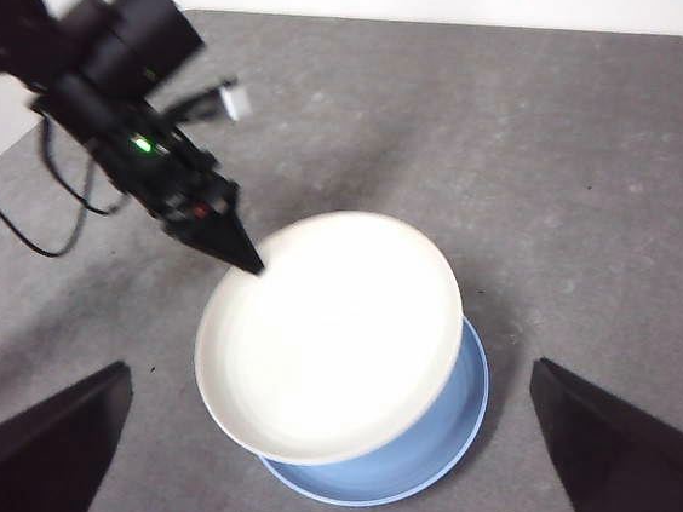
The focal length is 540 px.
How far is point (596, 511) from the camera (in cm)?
9.8
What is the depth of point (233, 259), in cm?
40.8
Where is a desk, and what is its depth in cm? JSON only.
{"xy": [562, 177], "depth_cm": 56.4}
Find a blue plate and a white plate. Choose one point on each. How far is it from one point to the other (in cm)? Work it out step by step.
Blue plate: at (466, 424), depth ≈ 40.6 cm
White plate: at (327, 333), depth ≈ 39.9 cm
Offset across the image ≈ 12.4 cm
Depth offset = 40.6 − 39.9 = 0.7 cm
Total distance = √(offset across the image² + depth offset²) = √(12.4² + 0.7²) = 12.4 cm
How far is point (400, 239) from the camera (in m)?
0.402
